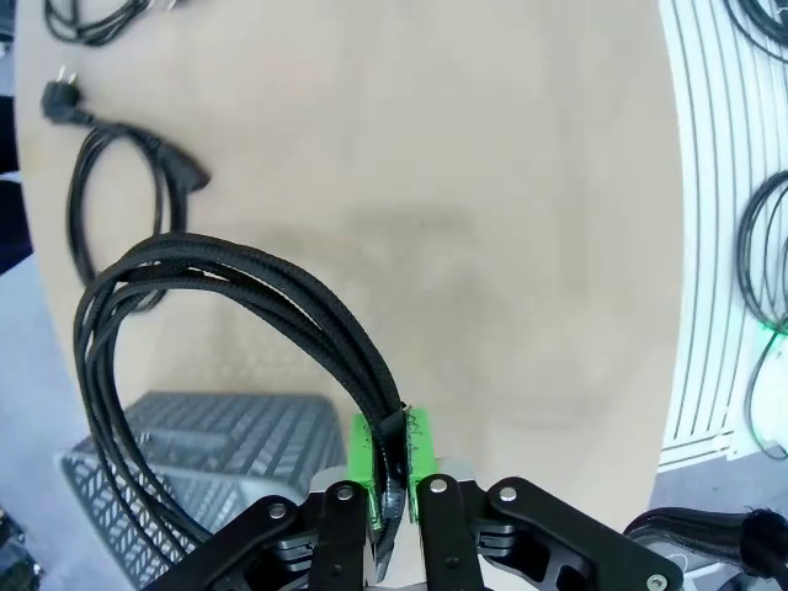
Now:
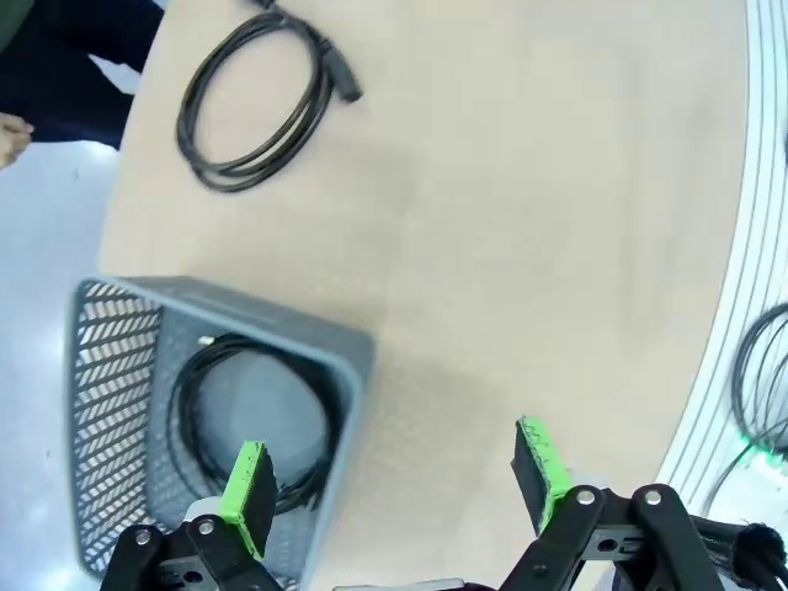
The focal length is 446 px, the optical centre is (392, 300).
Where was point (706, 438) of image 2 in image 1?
[726, 341]
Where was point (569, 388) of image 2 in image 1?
[538, 381]
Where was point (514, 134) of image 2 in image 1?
[381, 145]
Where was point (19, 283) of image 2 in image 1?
[49, 382]
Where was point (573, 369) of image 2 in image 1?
[536, 364]
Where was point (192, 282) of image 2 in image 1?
[153, 404]
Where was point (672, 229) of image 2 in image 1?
[605, 176]
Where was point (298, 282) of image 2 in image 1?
[240, 370]
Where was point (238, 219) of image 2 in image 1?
[165, 331]
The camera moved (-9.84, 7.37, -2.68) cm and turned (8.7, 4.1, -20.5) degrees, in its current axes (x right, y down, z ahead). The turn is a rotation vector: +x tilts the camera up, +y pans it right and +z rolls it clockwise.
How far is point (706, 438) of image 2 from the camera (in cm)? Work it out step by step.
Match in image 1: (726, 341)
Lens distortion: too large to triangulate
Estimated depth: about 50.3 cm
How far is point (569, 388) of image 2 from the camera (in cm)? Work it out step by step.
Match in image 1: (538, 381)
Lens distortion: too large to triangulate
Estimated depth: about 36.1 cm
